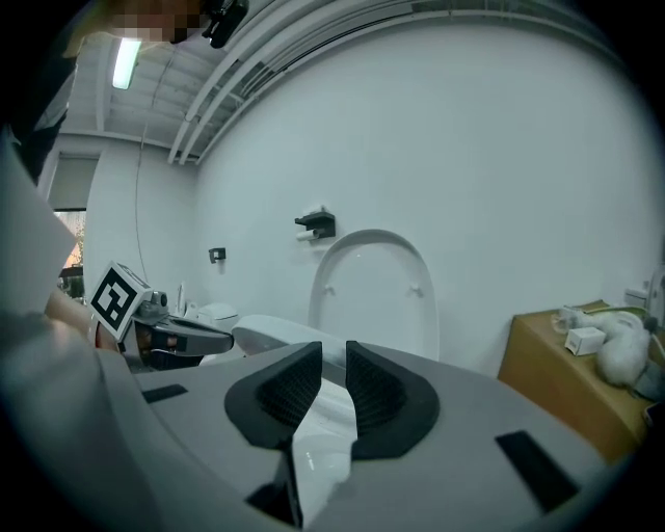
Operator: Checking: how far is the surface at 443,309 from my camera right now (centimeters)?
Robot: 51 cm
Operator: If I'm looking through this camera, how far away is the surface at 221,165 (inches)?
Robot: 52 in
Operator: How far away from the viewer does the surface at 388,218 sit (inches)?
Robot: 23 in
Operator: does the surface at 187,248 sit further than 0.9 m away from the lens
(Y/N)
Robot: Y
